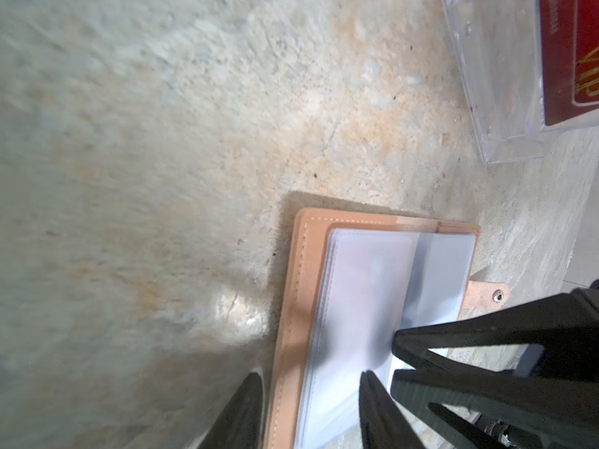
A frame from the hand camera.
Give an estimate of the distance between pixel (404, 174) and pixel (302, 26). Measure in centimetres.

7.5cm

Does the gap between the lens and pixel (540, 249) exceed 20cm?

Yes

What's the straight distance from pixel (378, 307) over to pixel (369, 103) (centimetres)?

8.9cm

